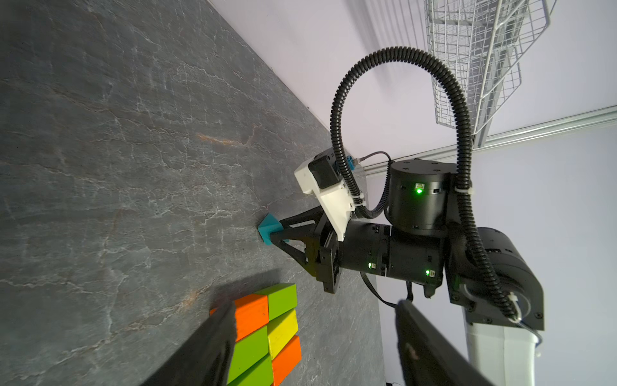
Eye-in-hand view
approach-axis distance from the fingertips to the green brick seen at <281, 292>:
13.9 cm
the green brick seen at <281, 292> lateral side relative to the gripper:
Left
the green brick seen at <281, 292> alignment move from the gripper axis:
Left by 4.0 cm, down by 15.8 cm
